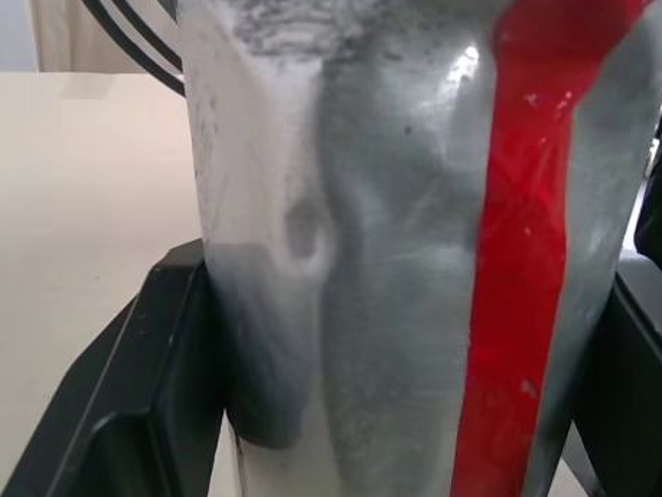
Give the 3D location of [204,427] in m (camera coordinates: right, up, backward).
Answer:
(-0.016, -0.023, -0.074)

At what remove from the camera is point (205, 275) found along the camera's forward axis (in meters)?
0.077

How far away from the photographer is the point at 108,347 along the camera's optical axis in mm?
66

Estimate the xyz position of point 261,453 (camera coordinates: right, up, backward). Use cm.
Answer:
(-0.9, -2.8, -7.9)

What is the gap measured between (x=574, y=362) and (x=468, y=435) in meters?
0.016

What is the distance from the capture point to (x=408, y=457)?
0.071m

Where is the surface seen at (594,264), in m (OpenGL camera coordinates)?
(0.029, -0.002, -0.063)

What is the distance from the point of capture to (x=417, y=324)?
2.41 inches

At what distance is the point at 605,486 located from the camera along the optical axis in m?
0.073

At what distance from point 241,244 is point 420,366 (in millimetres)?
24

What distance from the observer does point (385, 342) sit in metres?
0.062

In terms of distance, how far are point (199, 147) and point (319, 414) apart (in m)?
0.035

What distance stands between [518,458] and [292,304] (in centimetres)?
3.6

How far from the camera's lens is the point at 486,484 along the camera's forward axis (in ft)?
0.243

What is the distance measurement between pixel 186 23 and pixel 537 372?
5.7 cm

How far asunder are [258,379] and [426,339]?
2.3 centimetres

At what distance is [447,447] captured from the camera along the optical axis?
7.0 centimetres

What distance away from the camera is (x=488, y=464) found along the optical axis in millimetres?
72
